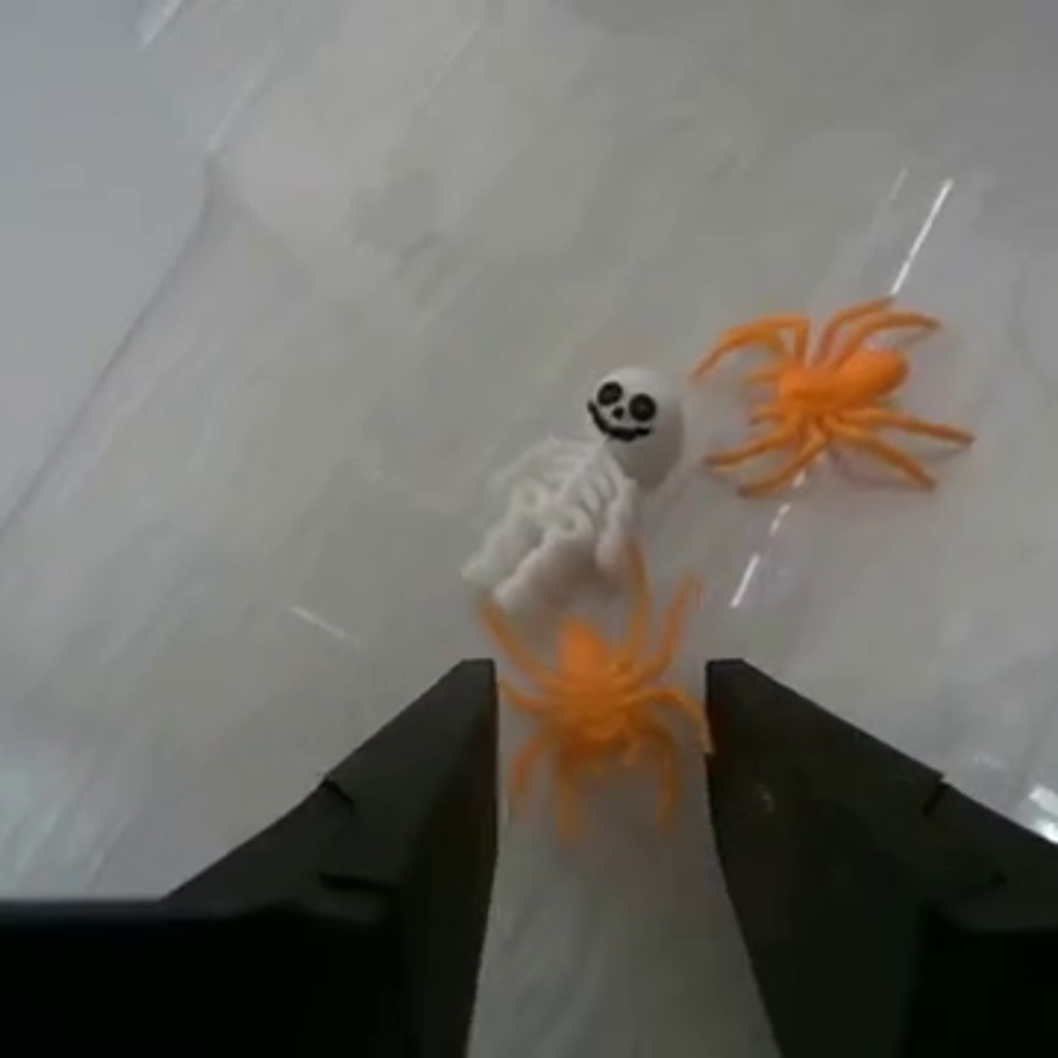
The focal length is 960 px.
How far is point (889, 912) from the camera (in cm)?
6.4
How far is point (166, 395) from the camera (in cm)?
15.0
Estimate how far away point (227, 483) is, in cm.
14.1
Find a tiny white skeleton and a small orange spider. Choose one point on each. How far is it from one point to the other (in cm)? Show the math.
Tiny white skeleton: at (583, 486), depth ≈ 11.4 cm
Small orange spider: at (595, 692), depth ≈ 11.4 cm
Difference in the image plane ≈ 2.5 cm
Depth difference = 11.4 - 11.4 = 0.0 cm
Total distance = √(difference in the image plane² + depth difference²) = √(2.5² + 0.0²) = 2.5 cm
